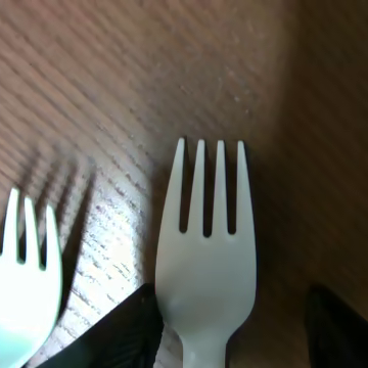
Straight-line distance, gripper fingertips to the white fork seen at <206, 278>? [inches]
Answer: 0.5
